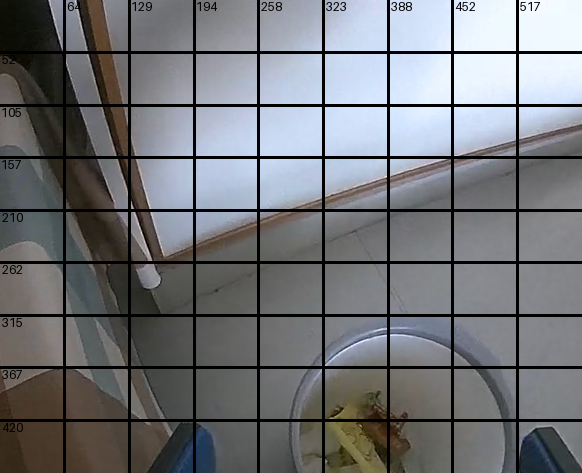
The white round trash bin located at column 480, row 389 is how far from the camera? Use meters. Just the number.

0.415

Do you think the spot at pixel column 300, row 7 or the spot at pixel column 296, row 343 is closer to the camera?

spot at pixel column 300, row 7

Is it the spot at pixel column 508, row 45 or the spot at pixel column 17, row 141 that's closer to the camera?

spot at pixel column 17, row 141

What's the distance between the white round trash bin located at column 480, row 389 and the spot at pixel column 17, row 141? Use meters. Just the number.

0.412

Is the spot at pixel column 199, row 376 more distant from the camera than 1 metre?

No.

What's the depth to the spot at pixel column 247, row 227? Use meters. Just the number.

0.560

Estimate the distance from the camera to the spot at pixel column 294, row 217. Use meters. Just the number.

0.582

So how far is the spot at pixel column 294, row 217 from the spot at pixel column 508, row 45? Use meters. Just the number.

0.305

